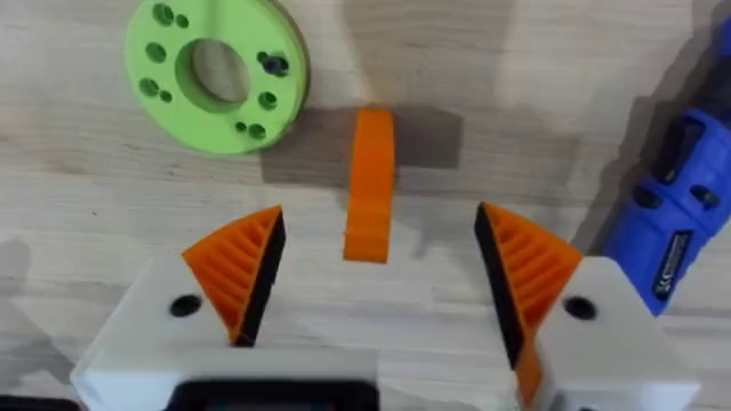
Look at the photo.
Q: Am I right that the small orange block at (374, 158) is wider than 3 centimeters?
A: No.
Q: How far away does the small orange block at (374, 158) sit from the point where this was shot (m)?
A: 0.194 meters.
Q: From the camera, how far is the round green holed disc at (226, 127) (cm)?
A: 22.4 centimeters.
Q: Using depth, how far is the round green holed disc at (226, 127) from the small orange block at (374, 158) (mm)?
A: 87 millimeters.
